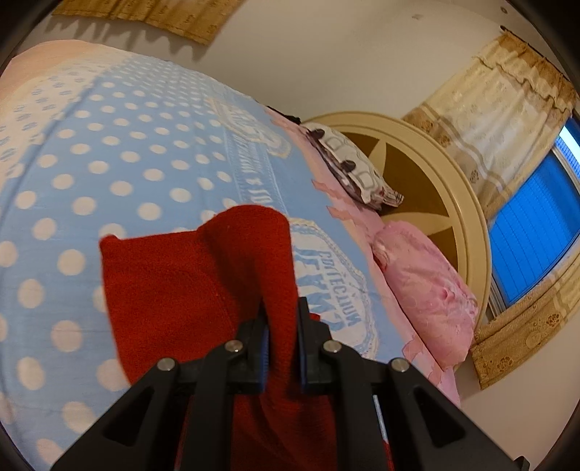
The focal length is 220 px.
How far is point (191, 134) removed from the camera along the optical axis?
39.5cm

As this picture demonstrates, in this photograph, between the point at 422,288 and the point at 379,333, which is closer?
the point at 379,333

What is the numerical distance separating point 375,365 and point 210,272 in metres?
0.125

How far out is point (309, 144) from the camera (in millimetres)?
1049

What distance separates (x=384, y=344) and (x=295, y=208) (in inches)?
14.50

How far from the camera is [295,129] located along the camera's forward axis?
1091 mm

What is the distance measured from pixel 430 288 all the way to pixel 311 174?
559mm

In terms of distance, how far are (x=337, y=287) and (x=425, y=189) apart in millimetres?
927

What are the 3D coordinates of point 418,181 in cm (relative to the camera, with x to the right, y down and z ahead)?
(73.1, -35.6, 99.9)

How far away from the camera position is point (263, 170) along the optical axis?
505 millimetres

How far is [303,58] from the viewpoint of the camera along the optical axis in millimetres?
1448

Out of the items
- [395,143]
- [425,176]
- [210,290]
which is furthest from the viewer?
[395,143]

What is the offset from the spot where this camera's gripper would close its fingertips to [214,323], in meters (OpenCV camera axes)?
(-0.048, 0.019, 0.014)

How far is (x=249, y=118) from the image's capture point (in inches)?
27.54

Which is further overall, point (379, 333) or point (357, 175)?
point (357, 175)

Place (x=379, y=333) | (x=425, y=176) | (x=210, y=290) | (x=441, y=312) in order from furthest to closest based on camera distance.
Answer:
(x=425, y=176) > (x=441, y=312) > (x=379, y=333) > (x=210, y=290)

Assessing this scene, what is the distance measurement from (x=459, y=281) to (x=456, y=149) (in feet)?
2.477

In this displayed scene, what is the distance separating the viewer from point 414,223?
1020 millimetres

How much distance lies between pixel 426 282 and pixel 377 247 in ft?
0.661

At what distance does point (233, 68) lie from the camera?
1368mm

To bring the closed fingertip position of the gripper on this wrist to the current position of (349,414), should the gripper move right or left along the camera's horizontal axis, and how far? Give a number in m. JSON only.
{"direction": "right", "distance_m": 0.017}

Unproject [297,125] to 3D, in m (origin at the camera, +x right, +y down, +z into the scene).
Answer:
(0.083, -0.734, 1.199)

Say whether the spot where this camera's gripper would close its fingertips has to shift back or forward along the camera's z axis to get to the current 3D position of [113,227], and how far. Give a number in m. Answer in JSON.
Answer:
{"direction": "forward", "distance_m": 0.062}

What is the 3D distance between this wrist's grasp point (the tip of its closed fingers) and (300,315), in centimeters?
3.8

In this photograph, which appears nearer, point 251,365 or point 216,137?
point 251,365

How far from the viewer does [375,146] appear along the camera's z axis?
119.3 centimetres

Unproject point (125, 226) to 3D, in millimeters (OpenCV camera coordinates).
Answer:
(-178, -23, 204)
